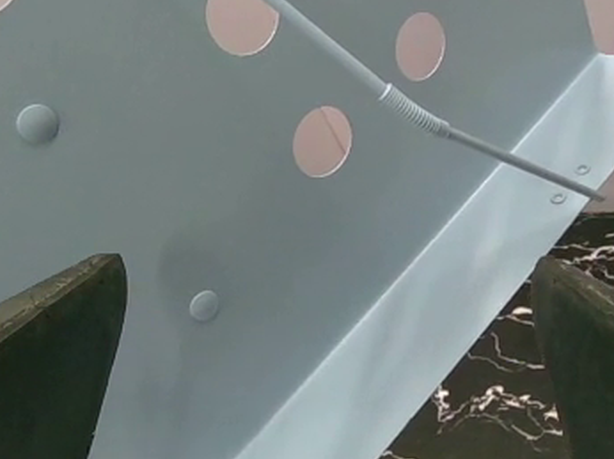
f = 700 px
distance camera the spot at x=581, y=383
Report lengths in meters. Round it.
0.12 m
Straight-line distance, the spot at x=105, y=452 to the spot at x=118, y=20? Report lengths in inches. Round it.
4 in
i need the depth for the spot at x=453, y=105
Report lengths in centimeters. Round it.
21 cm
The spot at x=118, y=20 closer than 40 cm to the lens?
yes
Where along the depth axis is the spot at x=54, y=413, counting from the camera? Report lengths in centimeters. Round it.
12 cm
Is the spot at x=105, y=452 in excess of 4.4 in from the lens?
yes
